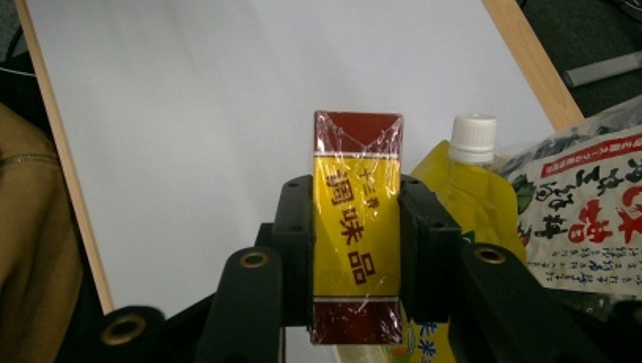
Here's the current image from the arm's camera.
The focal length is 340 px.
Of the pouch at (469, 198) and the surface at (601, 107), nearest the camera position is the pouch at (469, 198).
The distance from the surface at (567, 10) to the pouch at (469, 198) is 175.5 cm.
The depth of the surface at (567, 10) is 143.2 cm.
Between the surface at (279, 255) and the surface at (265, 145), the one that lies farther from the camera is the surface at (265, 145).
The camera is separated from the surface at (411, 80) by 39.8 cm.
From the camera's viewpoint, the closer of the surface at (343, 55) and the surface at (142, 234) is the surface at (142, 234).
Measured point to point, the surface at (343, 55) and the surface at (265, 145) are 14.2 cm apart.
